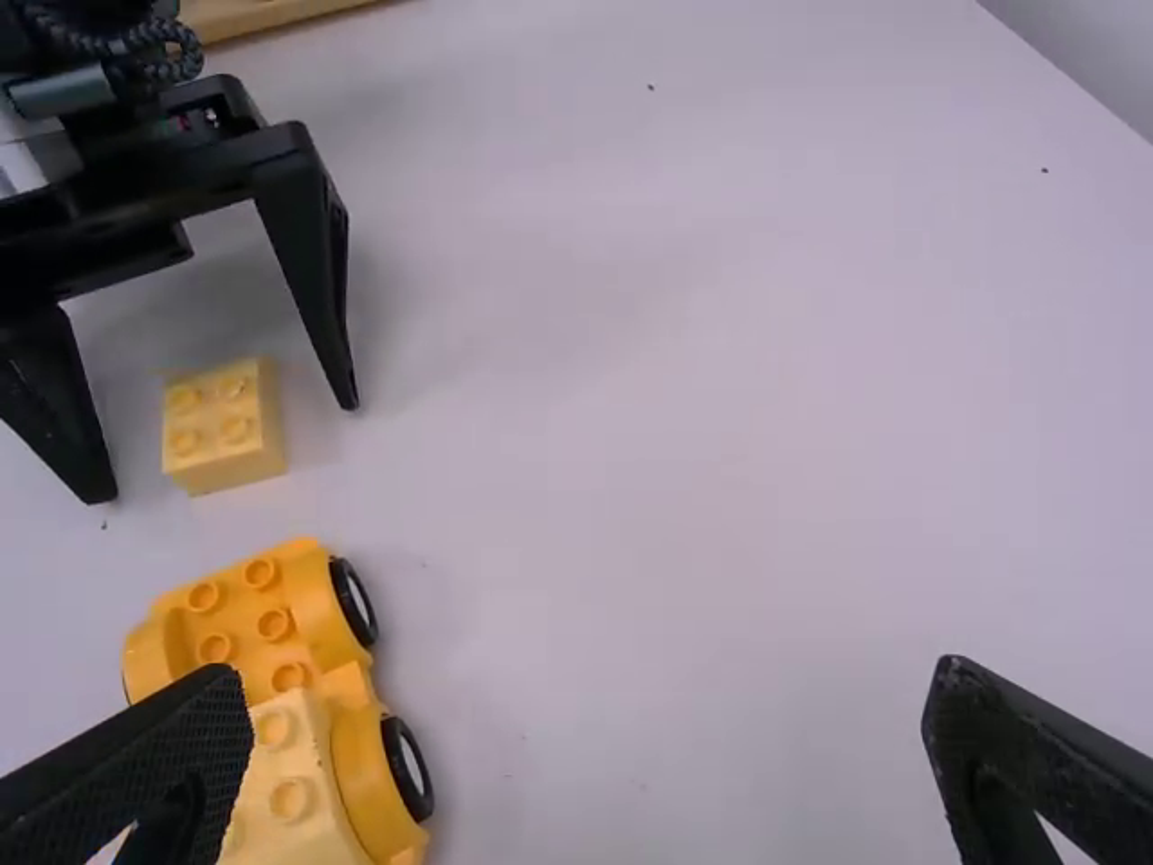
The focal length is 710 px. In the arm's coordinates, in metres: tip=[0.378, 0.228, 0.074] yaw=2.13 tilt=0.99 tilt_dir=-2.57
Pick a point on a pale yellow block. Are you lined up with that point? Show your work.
Pale yellow block: pixel (290, 820)
Where the gripper would land if it went straight down: (593, 777)
Offset right in the image: about -0.066 m
Offset up in the image: about -0.012 m
Image right, in the arm's axes = (cos(yaw), sin(yaw)) = (cos(2.13), sin(2.13)) = (-0.531, 0.848)
Image up, in the arm's axes = (-sin(yaw), cos(yaw)) = (-0.848, -0.531)
Move = offset right * image right + offset up * image up = -0.066 * (-0.531, 0.848) + (-0.012) * (-0.848, -0.531) = (0.045, -0.050) m
Target = tip + move = (0.378, 0.228) + (0.045, -0.050) = (0.423, 0.178) m
Length of the move = sqrt(0.045^2 + (-0.050)^2) = 0.067 m
Lined up (within 0.02 m)? 0.067 >= 0.02, so no
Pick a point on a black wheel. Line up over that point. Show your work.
Black wheel: pixel (406, 761)
Where the gripper would land if it went straight down: (593, 777)
Offset right in the image: about -0.046 m
Offset up in the image: about 0.002 m
Image right, in the arm's axes = (cos(yaw), sin(yaw)) = (cos(2.13), sin(2.13)) = (-0.531, 0.848)
Image up, in the arm's axes = (-sin(yaw), cos(yaw)) = (-0.848, -0.531)
Move = offset right * image right + offset up * image up = -0.046 * (-0.531, 0.848) + 0.002 * (-0.848, -0.531) = (0.023, -0.040) m
Target = tip + move = (0.378, 0.228) + (0.023, -0.040) = (0.401, 0.188) m
Length of the move = sqrt(0.023^2 + (-0.040)^2) = 0.046 m
Already lined up (within 0.02 m)? 0.046 >= 0.02, so no
